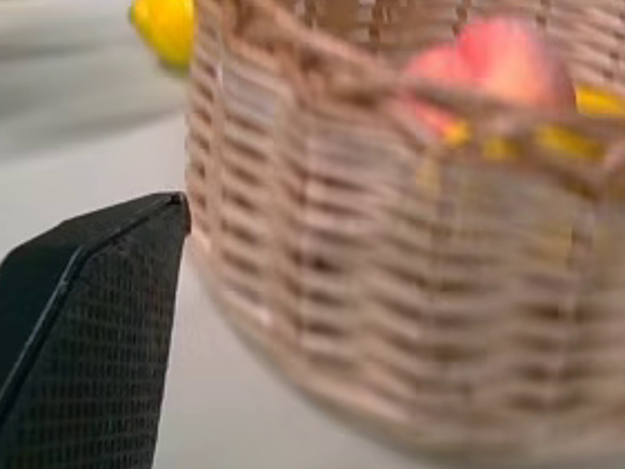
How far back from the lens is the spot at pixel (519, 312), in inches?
~7.9 in
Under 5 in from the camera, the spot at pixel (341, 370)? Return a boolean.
false
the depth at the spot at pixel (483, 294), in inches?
~7.8 in
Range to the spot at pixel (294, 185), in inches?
~8.3 in
